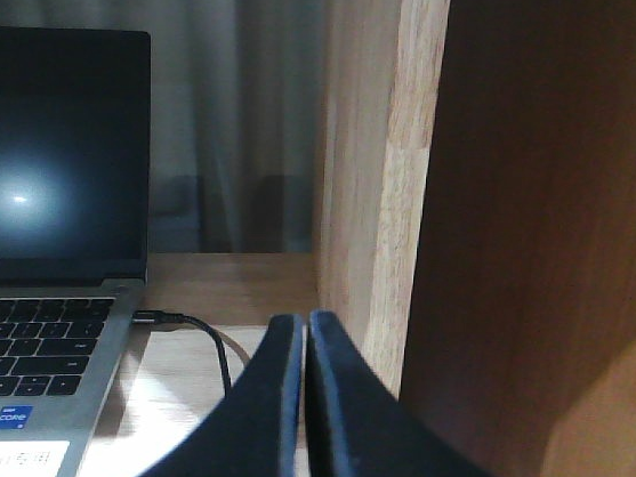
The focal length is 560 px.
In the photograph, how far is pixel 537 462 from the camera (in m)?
0.40

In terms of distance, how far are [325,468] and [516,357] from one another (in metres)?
0.39

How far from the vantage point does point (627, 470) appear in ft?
0.97

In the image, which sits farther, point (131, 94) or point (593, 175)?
point (131, 94)

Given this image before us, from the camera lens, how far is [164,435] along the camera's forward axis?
0.35 meters

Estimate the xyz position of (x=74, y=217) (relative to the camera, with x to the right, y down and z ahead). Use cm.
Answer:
(-20.4, -1.8, 47.1)

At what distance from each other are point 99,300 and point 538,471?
0.34 m

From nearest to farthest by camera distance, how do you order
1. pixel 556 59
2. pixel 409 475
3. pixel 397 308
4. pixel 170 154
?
pixel 409 475
pixel 397 308
pixel 556 59
pixel 170 154

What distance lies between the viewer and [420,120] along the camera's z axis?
0.22 m

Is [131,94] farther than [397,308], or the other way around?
[131,94]

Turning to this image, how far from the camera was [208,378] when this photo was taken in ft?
1.32

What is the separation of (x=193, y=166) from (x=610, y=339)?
448 mm

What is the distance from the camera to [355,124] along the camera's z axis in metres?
0.31

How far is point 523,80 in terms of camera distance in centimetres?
41.0

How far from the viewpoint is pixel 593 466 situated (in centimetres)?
32.4

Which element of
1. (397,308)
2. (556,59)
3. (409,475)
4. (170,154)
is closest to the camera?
(409,475)

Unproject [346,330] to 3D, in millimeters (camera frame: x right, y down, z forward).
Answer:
(16, 53, 329)

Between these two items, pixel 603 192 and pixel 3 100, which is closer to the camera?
pixel 603 192

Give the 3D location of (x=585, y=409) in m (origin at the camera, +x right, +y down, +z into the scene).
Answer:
(0.151, 0.096, 0.333)

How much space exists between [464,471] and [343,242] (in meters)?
0.30

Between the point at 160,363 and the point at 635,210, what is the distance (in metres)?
0.31

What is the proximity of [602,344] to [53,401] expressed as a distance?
1.016 feet

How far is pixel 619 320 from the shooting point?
0.954ft
